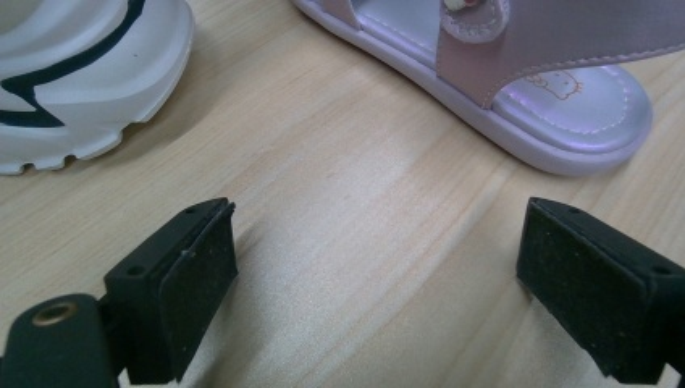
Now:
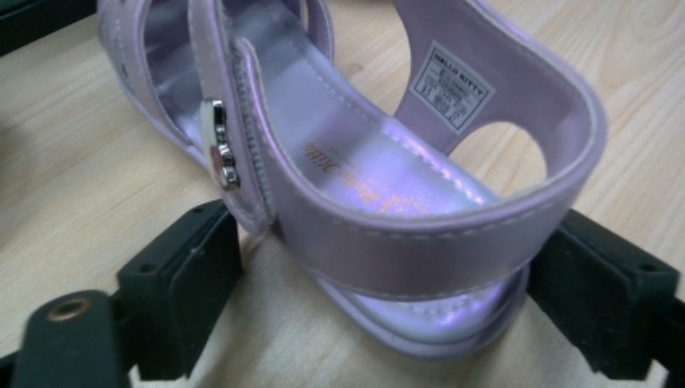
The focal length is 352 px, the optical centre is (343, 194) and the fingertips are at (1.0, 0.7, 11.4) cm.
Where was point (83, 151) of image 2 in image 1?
[255, 43]
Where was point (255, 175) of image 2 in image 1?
out of view
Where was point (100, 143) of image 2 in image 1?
[268, 38]
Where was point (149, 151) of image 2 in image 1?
[309, 44]
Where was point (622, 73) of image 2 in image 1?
out of view
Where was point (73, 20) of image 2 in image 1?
out of view
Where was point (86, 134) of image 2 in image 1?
[255, 32]
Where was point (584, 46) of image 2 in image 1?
out of view
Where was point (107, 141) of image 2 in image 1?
[273, 37]
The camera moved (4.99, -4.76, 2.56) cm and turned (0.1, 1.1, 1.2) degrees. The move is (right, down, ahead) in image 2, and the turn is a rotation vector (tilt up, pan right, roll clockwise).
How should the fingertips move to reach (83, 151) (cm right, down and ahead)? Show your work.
Same point in image 1: (255, 43)
Lens distortion: small
Without the rotation = (255, 43) rotated by (-0.1, -1.1, -1.2) degrees = (245, 45)
Shift in x = 245 - 83 = 162 px
Pixels from centre = 245 - 343 = -98 px
Depth = (focal length * move right - pixels from centre * move ahead) / shift = (352 * 4.99 - (-98) * 2.56) / 162 = (1756.48 - (-250.88)) / 162 = 2007.36 / 162 = 12.4 cm
Right of the camera = (x - centre x) * depth / focal length = (83 - 343) * 12.4 / 352 = -9.2 cm
Down from the camera = (y - centre y) * depth / focal length = (151 - 194) * 12.4 / 352 = -1.5 cm
From the fingertips = (right, down, depth) - fingertips = (-9.2, -1.5, 12.4) - (1.0, 0.7, 11.4) = (-10.2, -2.2, 1.0) cm
Between the fingers? no
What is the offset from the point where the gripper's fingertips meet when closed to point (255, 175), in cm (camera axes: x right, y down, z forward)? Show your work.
Same point in image 1: out of view, so can't triangulate
Depth ~ 5.6 cm
Right of the camera = (x - centre x) * depth / focal length = (255 - 343) * 5.6 / 352 = -1.4 cm
Down from the camera = (y - centre y) * depth / focal length = (175 - 194) * 5.6 / 352 = -0.3 cm
From the fingertips = (right, down, depth) - fingertips = (-1.4, -0.3, 5.6) - (1.0, 0.7, 11.4) = (-2.4, -1.0, -5.8) cm
Between the fingers? no
